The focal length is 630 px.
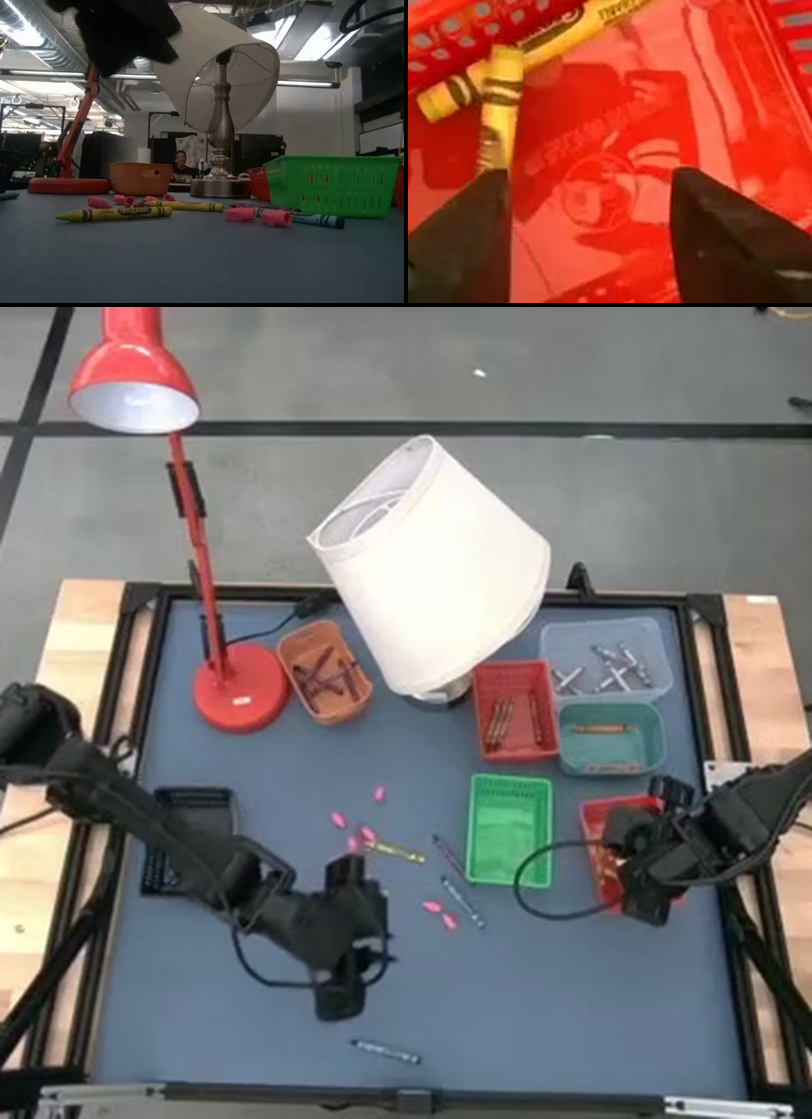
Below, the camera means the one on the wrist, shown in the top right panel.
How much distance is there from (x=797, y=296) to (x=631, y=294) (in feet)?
0.388

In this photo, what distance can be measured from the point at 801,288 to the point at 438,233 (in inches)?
1.63

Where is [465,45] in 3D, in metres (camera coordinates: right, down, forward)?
(-0.034, -0.025, 0.144)

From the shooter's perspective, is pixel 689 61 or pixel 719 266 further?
pixel 689 61

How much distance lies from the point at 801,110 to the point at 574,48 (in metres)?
0.067

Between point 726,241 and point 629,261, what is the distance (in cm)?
9.9

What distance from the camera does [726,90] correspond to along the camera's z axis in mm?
180

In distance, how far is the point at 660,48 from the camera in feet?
0.571

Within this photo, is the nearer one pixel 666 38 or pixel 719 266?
pixel 719 266

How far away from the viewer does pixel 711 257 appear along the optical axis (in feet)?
0.305

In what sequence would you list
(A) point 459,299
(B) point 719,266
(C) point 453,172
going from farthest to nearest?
(C) point 453,172 > (B) point 719,266 > (A) point 459,299

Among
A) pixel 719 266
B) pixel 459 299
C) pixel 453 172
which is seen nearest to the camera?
pixel 459 299

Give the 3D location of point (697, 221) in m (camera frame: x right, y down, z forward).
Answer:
(0.013, 0.010, 0.097)

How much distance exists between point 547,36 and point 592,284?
0.071 metres

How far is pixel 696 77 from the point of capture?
17.7cm

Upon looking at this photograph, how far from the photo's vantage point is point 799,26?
0.553 feet

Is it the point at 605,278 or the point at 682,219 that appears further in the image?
the point at 605,278

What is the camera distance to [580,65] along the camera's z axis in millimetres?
171

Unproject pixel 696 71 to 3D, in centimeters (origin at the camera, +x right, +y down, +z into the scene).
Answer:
(2.3, -2.2, 17.7)

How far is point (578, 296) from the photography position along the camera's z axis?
0.600ft

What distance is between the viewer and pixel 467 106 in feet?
0.547

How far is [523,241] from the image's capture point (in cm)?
17.8

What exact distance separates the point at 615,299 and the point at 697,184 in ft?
0.306
